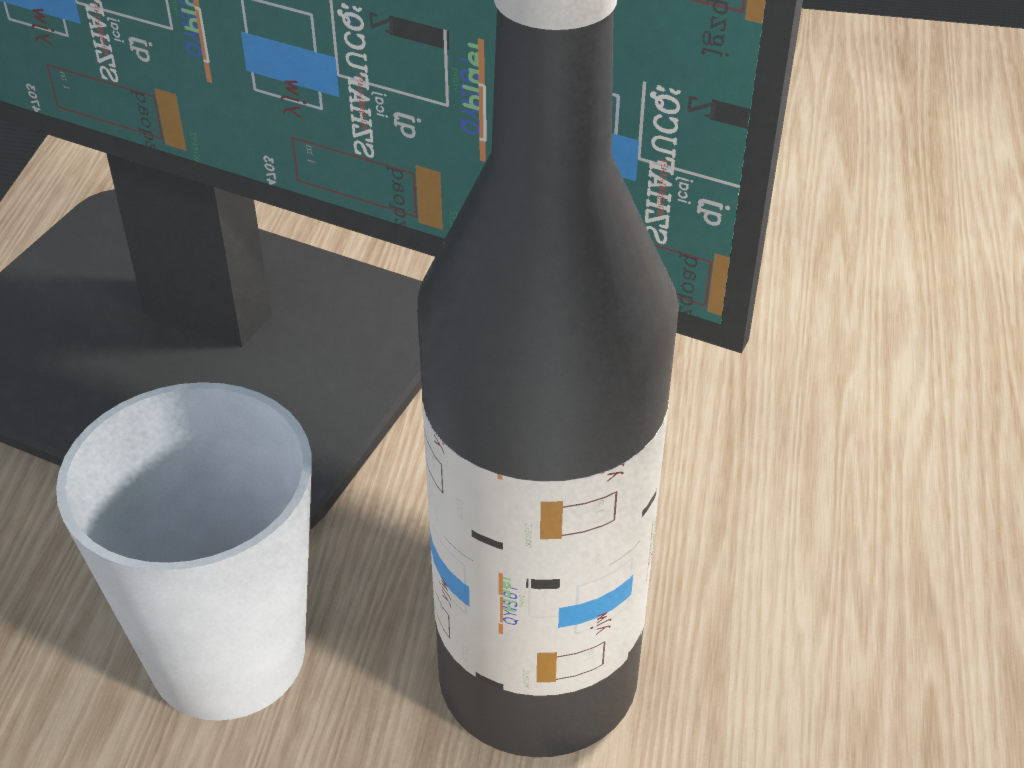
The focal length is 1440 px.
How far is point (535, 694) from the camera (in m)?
0.495
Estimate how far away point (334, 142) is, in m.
0.537
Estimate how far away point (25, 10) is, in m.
0.566
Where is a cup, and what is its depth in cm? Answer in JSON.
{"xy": [189, 507], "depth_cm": 54.0}
